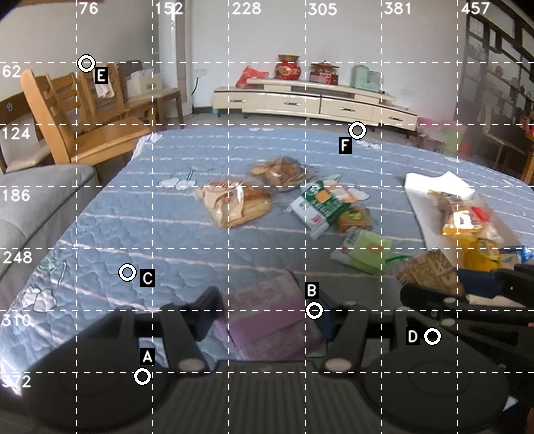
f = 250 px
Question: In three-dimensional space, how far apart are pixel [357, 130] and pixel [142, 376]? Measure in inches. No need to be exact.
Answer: Around 110 inches.

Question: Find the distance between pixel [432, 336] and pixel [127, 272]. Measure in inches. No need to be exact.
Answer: Around 11 inches.

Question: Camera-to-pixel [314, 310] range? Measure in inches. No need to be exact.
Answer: Around 5 inches.

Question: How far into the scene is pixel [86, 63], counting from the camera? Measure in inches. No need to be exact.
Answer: Around 48 inches.

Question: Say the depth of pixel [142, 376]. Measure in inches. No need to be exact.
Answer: Around 2 inches.

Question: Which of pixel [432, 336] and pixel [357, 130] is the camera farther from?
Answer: Pixel [357, 130].

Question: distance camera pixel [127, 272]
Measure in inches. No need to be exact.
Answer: Around 10 inches.

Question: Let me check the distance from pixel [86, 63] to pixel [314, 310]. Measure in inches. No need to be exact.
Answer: Around 91 inches.

